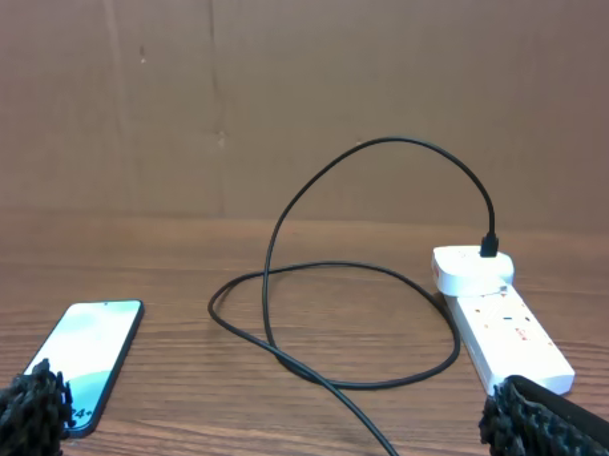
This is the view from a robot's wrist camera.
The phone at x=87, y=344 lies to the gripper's left.
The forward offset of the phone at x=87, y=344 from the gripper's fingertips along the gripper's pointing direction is 23.1 centimetres.
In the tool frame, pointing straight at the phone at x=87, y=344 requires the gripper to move down.
